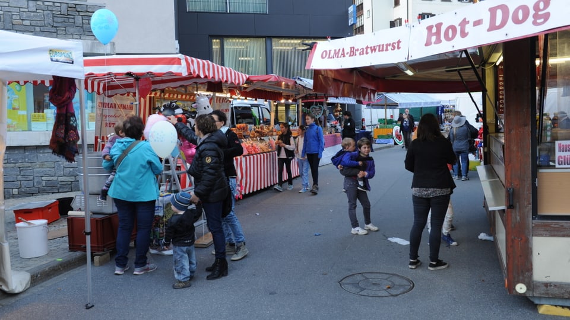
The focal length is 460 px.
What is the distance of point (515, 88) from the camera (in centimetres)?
379

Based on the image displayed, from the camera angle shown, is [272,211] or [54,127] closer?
[54,127]

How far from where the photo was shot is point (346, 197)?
9828 mm

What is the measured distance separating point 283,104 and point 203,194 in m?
16.4

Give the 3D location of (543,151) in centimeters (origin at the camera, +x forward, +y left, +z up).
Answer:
(387, -217, 7)

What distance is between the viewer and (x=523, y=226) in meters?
3.89

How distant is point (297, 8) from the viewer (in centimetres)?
2238

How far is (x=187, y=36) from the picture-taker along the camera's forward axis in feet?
71.4

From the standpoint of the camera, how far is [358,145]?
6.84 m

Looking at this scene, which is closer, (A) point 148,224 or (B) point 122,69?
(A) point 148,224

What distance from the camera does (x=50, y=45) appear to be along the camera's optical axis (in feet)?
13.7

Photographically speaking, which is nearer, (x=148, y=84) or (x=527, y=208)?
(x=527, y=208)

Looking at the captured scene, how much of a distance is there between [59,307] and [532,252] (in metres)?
4.36

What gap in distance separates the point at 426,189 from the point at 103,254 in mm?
3979

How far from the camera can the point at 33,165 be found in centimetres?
1045

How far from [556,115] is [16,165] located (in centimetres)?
1051

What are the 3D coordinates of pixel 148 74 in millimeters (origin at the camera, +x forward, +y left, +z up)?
(7398, 2186, 1367)

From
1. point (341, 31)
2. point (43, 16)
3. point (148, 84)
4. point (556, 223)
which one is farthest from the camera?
point (341, 31)

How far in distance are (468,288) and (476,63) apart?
319 centimetres

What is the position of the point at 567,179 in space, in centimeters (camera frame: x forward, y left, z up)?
(379, -232, -16)

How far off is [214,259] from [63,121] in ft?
7.91

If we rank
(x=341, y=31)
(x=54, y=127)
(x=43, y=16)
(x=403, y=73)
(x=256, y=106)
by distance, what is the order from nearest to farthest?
(x=54, y=127), (x=403, y=73), (x=43, y=16), (x=256, y=106), (x=341, y=31)

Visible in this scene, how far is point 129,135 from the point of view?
17.4ft
